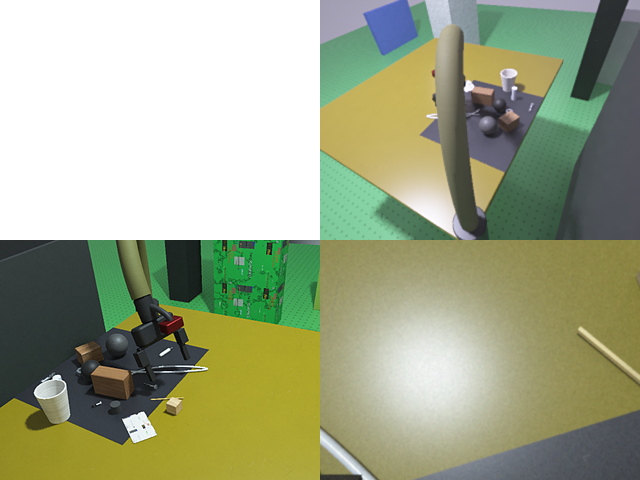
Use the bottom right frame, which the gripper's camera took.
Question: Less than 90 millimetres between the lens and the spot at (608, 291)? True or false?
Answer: False.

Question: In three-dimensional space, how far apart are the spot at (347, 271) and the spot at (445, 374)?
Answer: 71 millimetres.

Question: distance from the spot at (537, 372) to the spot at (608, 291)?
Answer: 50 millimetres.

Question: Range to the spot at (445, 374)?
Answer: 164 millimetres.

